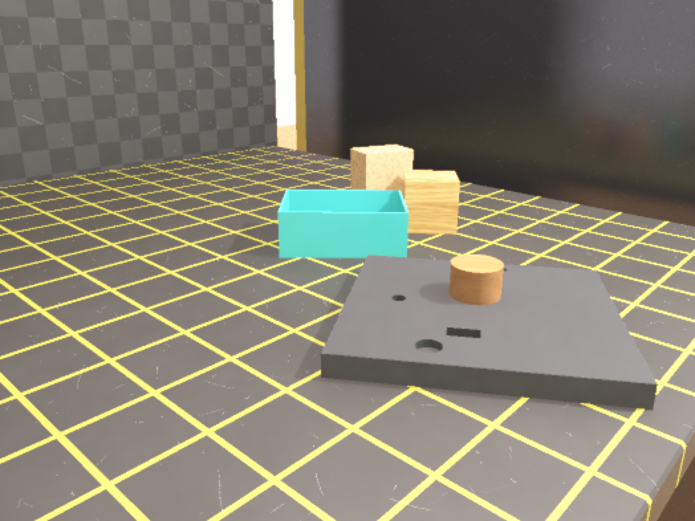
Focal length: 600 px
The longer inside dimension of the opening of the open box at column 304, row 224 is 0.121 m.
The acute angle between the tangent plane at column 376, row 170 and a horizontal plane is 90 degrees.
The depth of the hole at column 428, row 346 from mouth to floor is 0.006 m.
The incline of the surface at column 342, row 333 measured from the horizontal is 0 degrees.
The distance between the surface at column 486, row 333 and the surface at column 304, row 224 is 0.239 m.
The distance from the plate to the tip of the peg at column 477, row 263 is 0.026 m.
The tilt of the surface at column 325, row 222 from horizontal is 90 degrees.
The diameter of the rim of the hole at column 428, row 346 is 0.018 m.
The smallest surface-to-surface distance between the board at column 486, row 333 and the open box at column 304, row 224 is 0.040 m.
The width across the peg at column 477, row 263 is 0.040 m.
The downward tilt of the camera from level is 21 degrees.
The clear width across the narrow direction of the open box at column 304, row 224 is 0.087 m.
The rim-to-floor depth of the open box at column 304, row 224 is 0.044 m.
